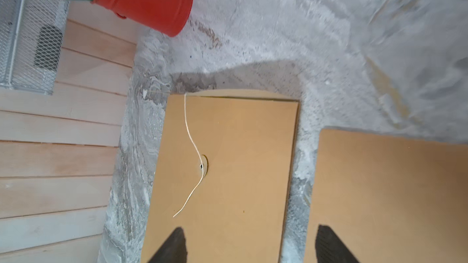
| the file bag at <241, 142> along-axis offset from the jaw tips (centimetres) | 13.1 |
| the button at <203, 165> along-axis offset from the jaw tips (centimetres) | 15.0 |
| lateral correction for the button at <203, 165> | left |
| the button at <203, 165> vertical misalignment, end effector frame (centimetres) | down: 8.2 |
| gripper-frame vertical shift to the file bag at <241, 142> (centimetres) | down: 3.9 |
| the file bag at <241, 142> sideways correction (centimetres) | left: 1.5 |
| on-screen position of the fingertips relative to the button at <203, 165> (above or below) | below |
